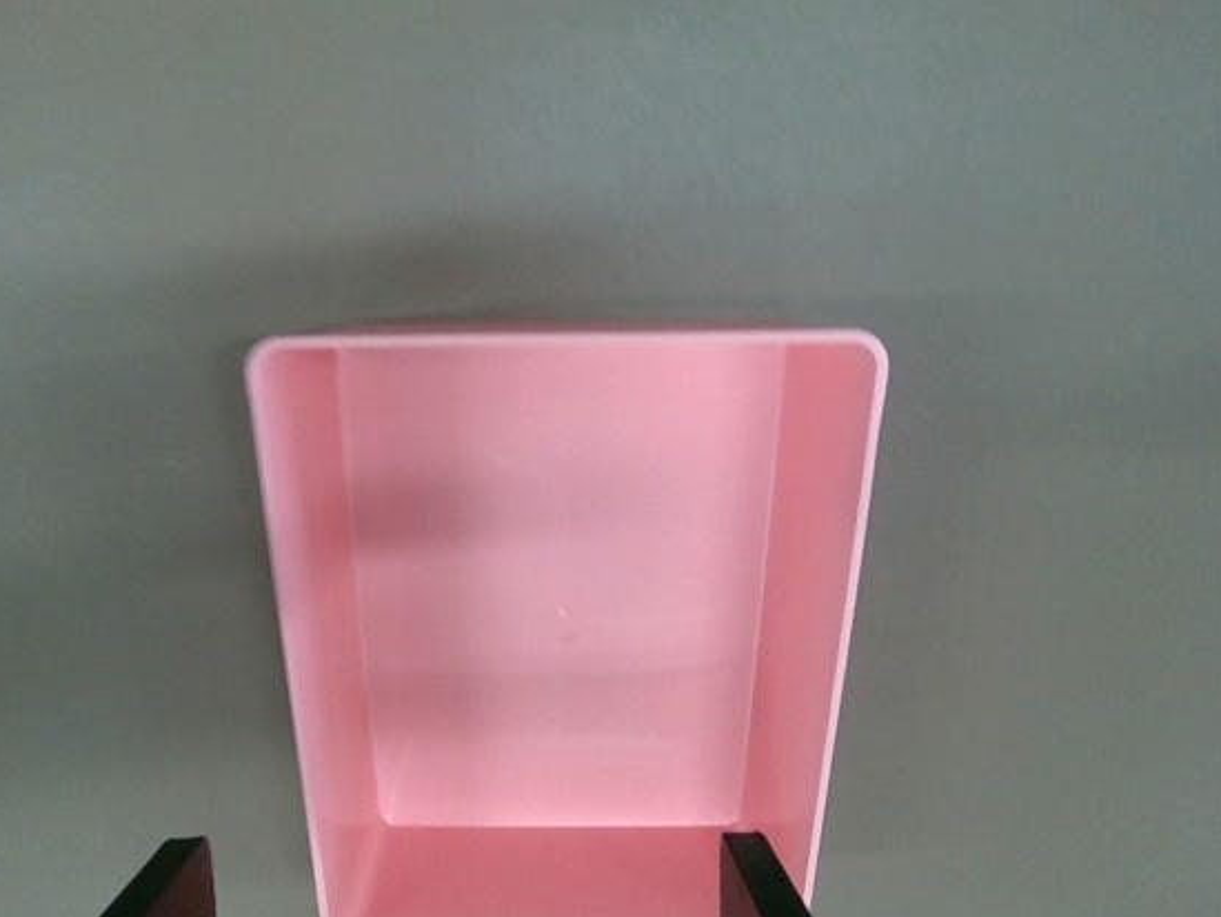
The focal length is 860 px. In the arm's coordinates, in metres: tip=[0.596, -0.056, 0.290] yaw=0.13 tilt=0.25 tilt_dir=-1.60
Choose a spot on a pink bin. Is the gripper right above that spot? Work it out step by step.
Pink bin: at (562, 662)
Spot straight below the gripper: (519, 449)
Offset right in the image ≈ 0.022 m
Offset up in the image ≈ -0.123 m
Image right, in the arm's axes = (cos(yaw), sin(yaw)) = (cos(0.13), sin(0.13)) = (0.992, 0.130)
Image up, in the arm's axes = (-sin(yaw), cos(yaw)) = (-0.130, 0.992)
Move = offset right × image right + offset up × image up = 0.022 × (0.992, 0.130) + (-0.123) × (-0.130, 0.992) = (0.038, -0.119) m
Goal = tip + move = (0.596, -0.056) + (0.038, -0.119) = (0.634, -0.175) m
Distance to move = √(0.038² + (-0.119)²) = 0.125 m
Lined up (within 0.02 m)? 0.125 ≥ 0.02, so no
